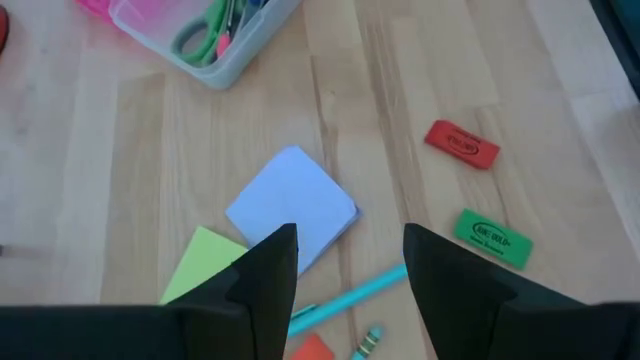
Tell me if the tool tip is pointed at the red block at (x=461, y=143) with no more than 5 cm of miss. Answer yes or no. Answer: no
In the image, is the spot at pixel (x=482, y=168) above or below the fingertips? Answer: above
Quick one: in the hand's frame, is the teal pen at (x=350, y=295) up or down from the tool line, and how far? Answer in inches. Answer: down by 3.5
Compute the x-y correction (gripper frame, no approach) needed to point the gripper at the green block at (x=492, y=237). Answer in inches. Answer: right by 4.0 / down by 2.0
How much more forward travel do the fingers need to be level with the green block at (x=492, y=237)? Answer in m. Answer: 0.090
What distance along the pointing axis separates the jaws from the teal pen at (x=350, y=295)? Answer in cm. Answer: 8.0
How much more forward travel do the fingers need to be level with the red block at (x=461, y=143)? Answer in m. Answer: 0.133
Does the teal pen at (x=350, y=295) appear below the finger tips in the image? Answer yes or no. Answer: yes
